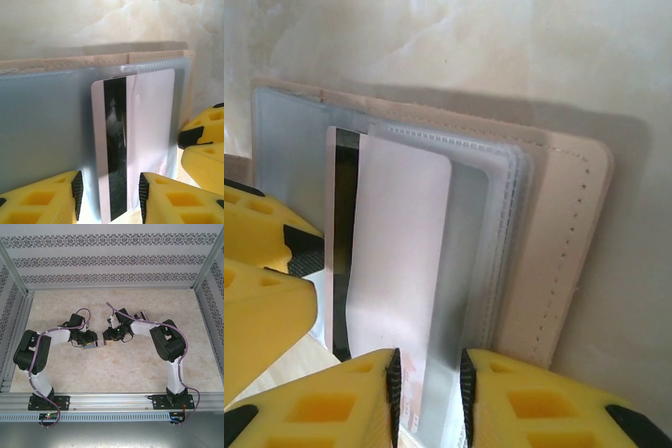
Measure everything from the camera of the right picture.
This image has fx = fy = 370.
What is the depth value of the card holder at (552, 243) (cm)?
8.2 cm

What is the depth value of the spot at (428, 115) (cm)?
10.4 cm

What is the depth value of the spot at (501, 21) (cm)?
8.7 cm

What is the depth value of the spot at (490, 408) (cm)?
6.4 cm

What is the depth value of the spot at (624, 411) (cm)?
6.3 cm

